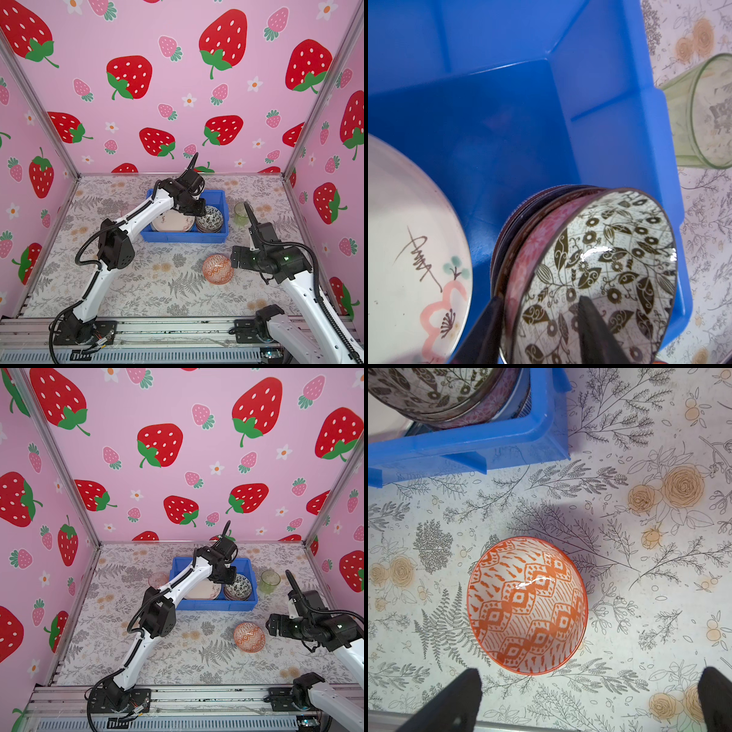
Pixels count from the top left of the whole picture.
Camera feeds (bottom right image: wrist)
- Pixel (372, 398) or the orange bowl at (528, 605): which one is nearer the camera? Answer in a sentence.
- I'd say the orange bowl at (528, 605).
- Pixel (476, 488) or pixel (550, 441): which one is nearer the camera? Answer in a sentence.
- I'd say pixel (550, 441).
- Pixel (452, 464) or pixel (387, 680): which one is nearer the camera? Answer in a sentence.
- I'd say pixel (452, 464).
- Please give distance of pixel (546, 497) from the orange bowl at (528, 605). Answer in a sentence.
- It's about 0.113 metres.
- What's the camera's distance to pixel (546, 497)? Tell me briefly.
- 0.266 metres, roughly.
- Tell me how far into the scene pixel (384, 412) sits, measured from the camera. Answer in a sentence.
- The depth is 0.301 metres.
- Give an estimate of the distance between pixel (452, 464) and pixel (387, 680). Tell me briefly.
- Looks like 0.298 metres.
